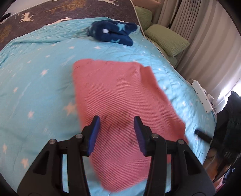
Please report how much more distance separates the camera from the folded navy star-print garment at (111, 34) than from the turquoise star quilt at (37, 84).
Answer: 16.5 cm
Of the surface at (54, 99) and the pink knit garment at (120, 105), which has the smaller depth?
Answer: the pink knit garment at (120, 105)
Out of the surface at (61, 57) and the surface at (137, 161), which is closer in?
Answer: the surface at (137, 161)
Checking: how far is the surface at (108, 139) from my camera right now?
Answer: 11.0 cm
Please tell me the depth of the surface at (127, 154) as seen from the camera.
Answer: 10.2 cm
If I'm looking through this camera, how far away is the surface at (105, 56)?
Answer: 29.7 cm
